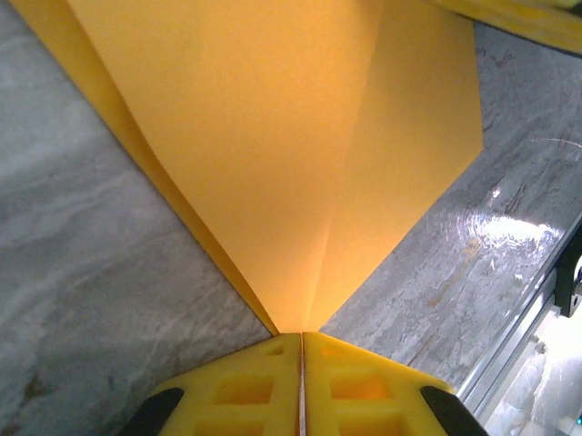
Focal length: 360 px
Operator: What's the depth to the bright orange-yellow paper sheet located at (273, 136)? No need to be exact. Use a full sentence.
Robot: Looking through the camera, the bright orange-yellow paper sheet located at (273, 136) is about 72 mm away.
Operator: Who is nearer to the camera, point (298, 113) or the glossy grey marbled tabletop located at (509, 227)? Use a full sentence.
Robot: In the depth comparison of point (298, 113) and the glossy grey marbled tabletop located at (509, 227), the closer one is point (298, 113).
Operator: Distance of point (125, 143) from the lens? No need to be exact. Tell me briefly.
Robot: The z-distance from the camera to point (125, 143) is 56 mm.
